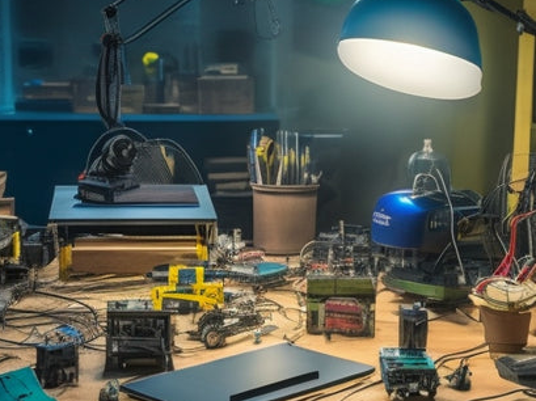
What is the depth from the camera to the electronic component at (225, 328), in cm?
233.6
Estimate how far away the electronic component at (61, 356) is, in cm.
200.6
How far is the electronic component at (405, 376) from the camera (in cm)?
191.1
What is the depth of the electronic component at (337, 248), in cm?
295.1
